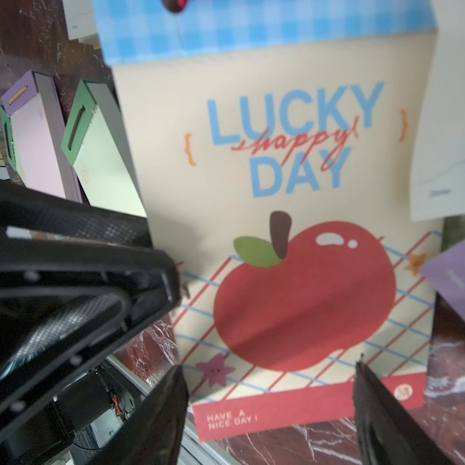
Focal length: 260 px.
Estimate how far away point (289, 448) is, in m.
0.19
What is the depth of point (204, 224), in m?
0.08
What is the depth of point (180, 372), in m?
0.09
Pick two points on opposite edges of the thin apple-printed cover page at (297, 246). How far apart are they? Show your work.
True span ~ 12.2 cm
Edges: (273, 47), (318, 420)
Span in the image = sqrt((318 - 273)**2 + (420 - 47)**2) = 376 px
